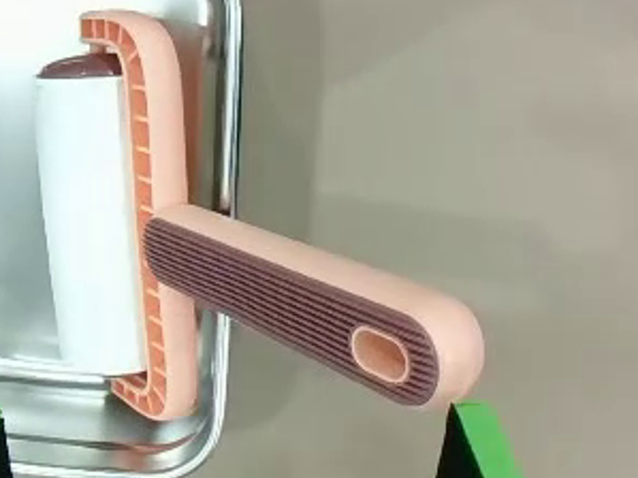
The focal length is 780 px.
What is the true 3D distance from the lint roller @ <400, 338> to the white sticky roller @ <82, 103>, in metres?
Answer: 0.126 metres.
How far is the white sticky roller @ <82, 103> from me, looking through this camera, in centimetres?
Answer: 23.1 centimetres.
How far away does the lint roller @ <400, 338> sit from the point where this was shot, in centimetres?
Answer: 15.7 centimetres.
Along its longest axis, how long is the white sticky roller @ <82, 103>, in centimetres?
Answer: 10.4 centimetres.
